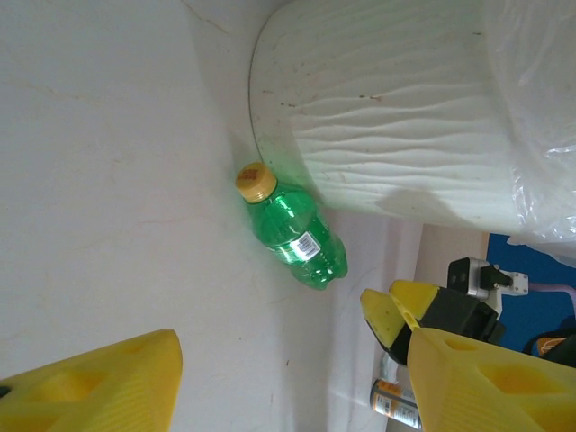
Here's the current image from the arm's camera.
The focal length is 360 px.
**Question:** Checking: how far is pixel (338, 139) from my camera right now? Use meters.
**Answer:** 0.270 m

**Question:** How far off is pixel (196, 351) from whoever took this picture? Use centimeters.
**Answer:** 29.0 cm

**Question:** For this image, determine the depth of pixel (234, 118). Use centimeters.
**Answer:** 30.5 cm

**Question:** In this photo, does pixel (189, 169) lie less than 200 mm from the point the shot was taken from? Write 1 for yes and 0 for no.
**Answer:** 0

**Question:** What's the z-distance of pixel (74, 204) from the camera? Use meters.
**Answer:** 0.207 m

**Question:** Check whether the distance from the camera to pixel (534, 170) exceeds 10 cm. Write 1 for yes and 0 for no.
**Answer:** 1

